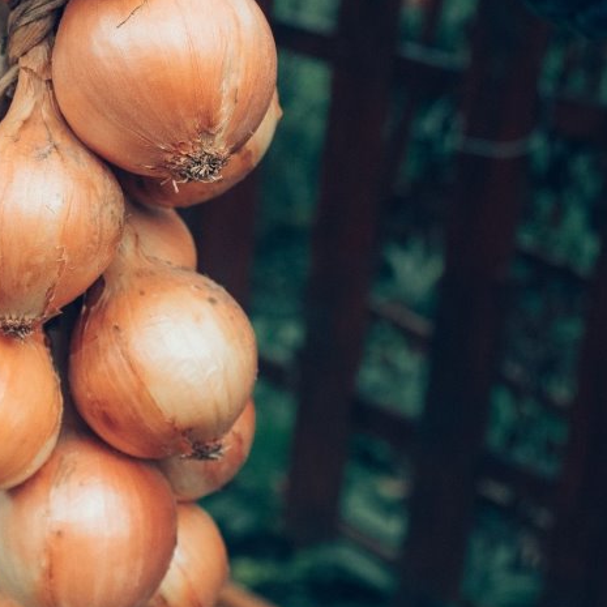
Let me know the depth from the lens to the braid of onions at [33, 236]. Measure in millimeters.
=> Around 468 millimetres.
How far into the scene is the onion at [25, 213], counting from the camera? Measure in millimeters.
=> Around 468 millimetres.
